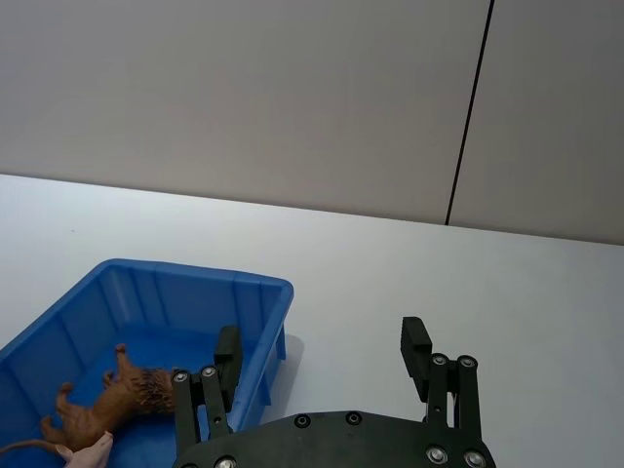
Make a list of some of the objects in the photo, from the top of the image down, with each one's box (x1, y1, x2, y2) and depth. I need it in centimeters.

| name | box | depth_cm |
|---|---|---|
| blue plastic bin | [0, 259, 293, 468] | 35.8 |
| brown lion figurine | [0, 344, 174, 454] | 27.5 |

